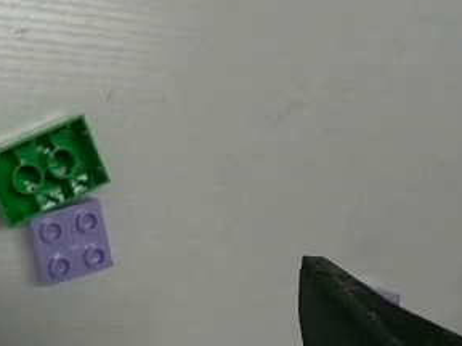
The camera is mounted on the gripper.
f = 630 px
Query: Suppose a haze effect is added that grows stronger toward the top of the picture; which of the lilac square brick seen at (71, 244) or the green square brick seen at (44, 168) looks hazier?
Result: The green square brick.
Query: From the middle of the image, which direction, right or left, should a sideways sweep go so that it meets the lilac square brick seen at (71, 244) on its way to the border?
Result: Left.
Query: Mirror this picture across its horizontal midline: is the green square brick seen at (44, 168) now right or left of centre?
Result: Left.
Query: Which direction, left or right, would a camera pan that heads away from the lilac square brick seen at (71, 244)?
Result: Right.
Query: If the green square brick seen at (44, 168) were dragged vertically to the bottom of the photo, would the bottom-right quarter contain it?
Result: No.
